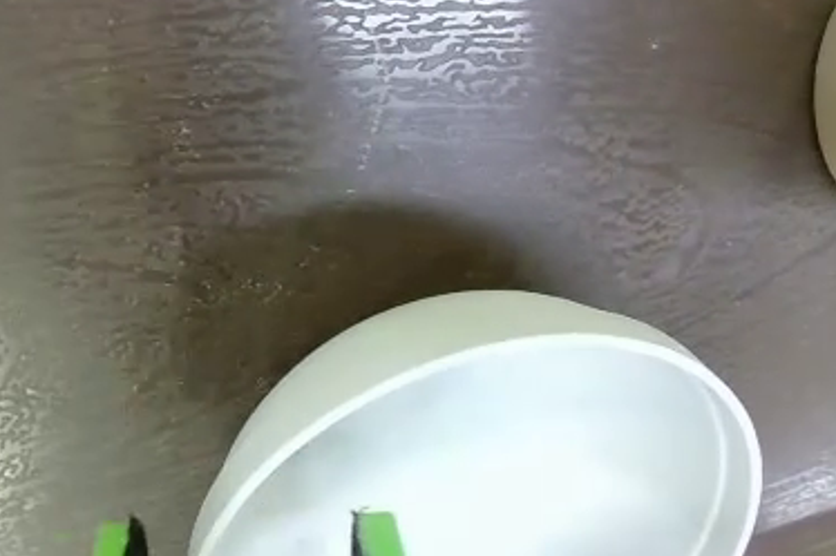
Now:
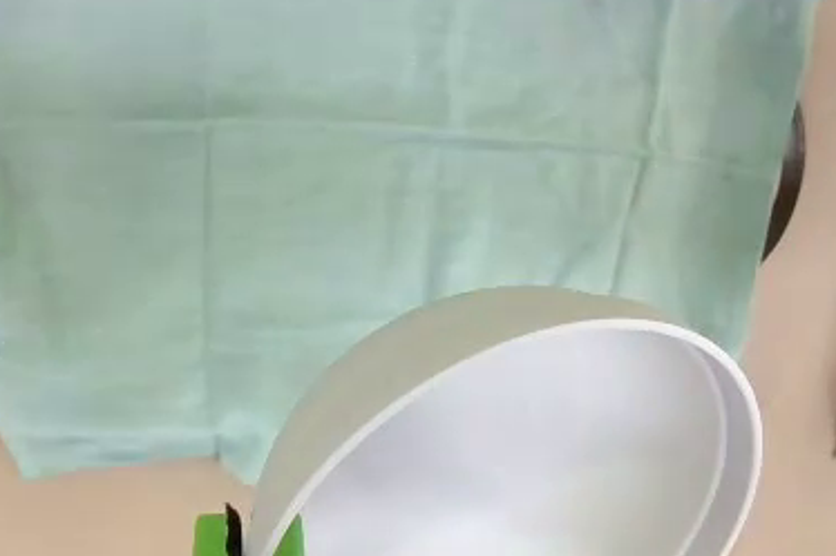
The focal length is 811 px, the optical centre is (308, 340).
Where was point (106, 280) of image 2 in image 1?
out of view
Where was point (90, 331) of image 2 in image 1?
out of view
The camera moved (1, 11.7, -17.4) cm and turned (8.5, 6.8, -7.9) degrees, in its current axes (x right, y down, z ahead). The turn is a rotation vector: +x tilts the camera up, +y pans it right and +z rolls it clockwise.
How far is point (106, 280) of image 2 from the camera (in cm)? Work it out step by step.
Match in image 1: out of view, so can't triangulate
Estimated depth: about 35.9 cm
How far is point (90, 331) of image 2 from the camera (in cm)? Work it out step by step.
Match in image 1: out of view, so can't triangulate
Estimated depth: about 36.5 cm
